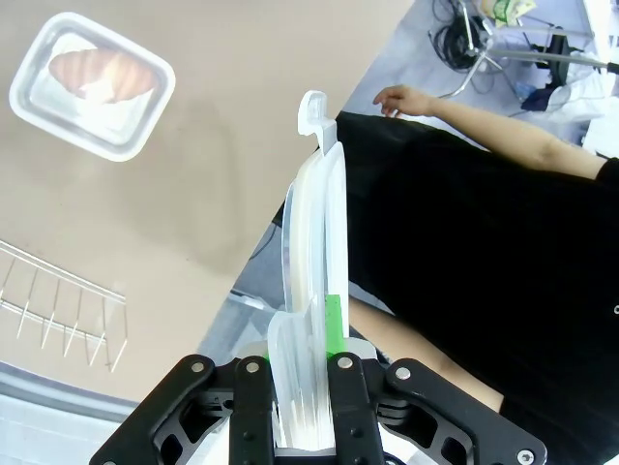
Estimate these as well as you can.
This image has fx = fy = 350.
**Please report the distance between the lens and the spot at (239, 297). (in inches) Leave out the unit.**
61.2

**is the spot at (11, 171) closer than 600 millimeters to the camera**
yep

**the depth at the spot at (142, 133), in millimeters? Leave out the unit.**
383

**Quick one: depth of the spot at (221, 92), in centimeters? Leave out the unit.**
45.7

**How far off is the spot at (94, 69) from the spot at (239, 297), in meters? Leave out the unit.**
1.320

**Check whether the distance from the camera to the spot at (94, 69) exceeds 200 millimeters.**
yep

